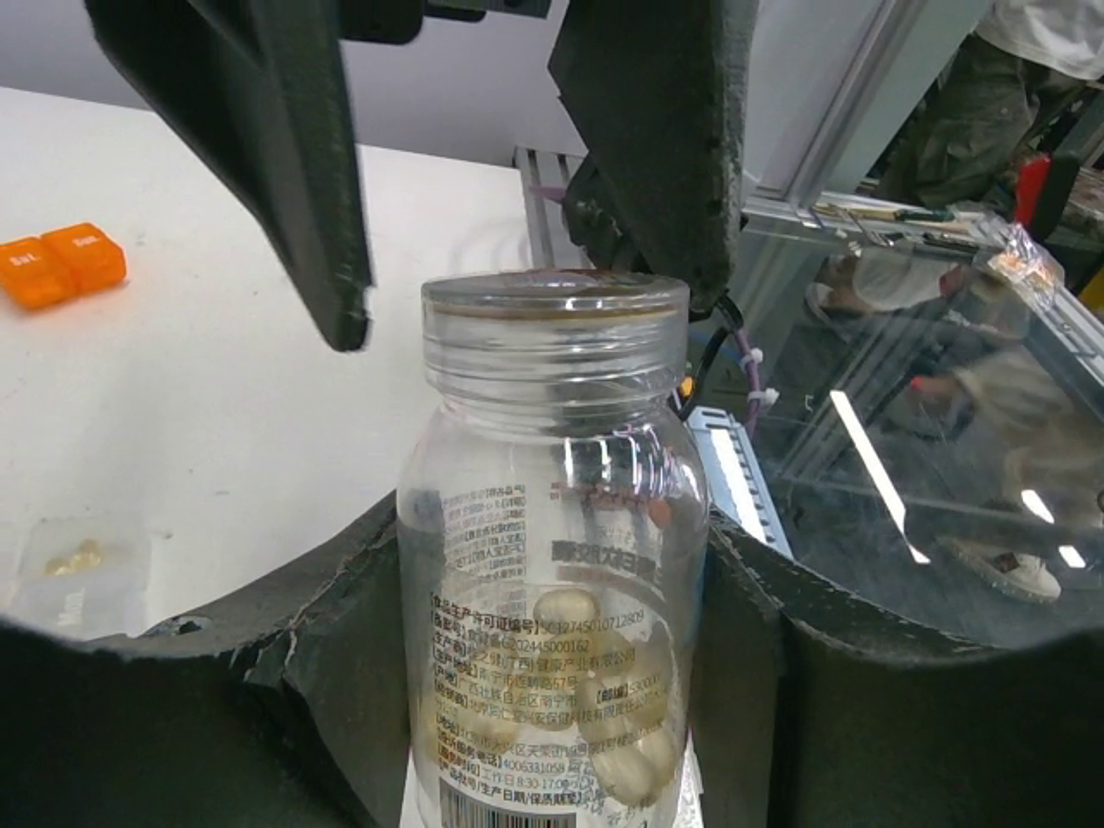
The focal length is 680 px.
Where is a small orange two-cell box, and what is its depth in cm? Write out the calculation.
Location: (71, 263)
Edges: (51, 232), (70, 297)
Size in the image = √((70 − 51)² + (297 − 232)²) = 68 px
True size ≈ 3.8 cm
Depth = focal length × true size / size in the image = 680 × 3.8 / 68 = 38.0 cm
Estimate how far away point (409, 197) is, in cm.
53.9
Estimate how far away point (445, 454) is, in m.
0.099
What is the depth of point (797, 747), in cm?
6.8
